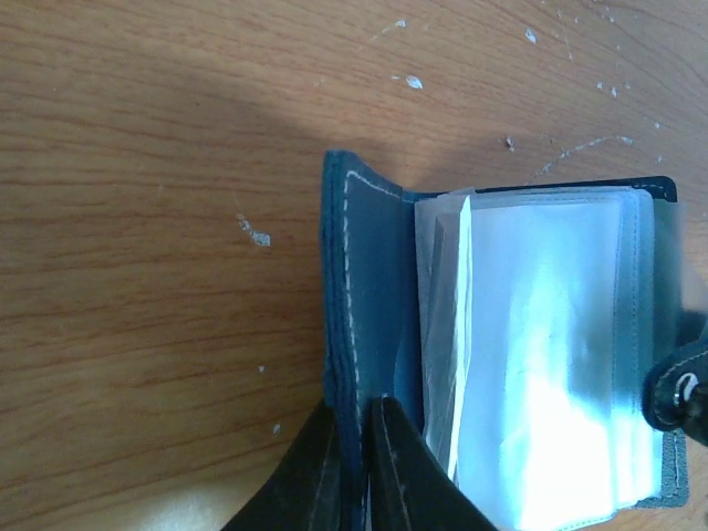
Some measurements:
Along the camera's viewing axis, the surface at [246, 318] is 11.0 cm out.
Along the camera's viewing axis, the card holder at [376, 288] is 9.3 cm out.
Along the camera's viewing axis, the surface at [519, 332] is 11.6 cm out.
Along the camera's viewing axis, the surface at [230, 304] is 10.7 cm out.
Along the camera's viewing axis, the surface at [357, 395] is 7.9 cm out.
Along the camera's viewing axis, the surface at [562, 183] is 18.2 cm out.
